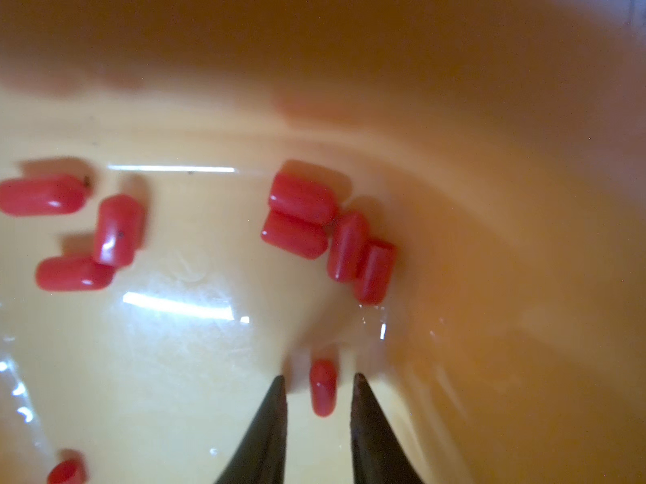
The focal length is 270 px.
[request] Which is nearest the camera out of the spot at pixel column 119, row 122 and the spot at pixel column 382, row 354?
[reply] The spot at pixel column 119, row 122.
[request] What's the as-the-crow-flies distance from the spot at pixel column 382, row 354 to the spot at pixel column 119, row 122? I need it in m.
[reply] About 0.101 m.
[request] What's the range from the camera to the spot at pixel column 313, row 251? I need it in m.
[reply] About 0.076 m.
